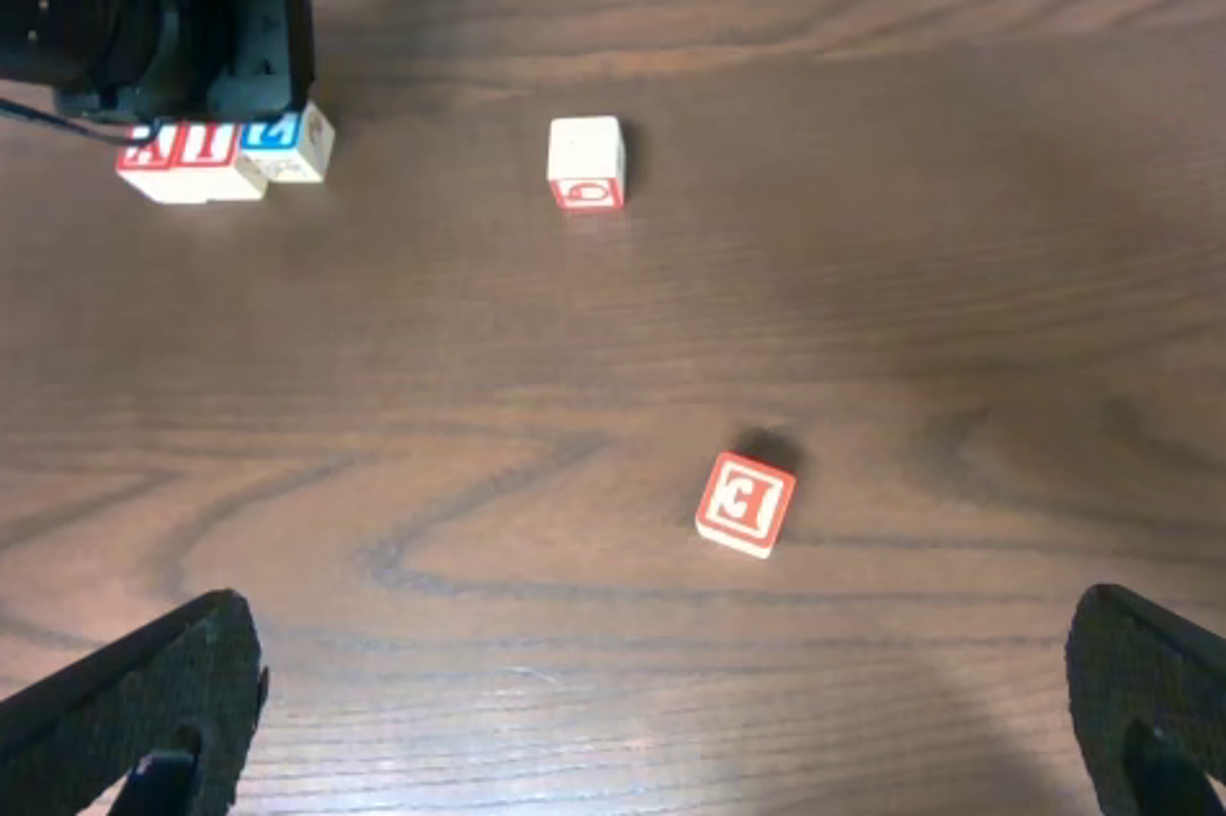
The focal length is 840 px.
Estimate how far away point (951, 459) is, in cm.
33.9
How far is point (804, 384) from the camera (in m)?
0.355
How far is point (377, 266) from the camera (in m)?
0.393
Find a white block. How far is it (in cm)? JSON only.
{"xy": [289, 142], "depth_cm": 38.3}
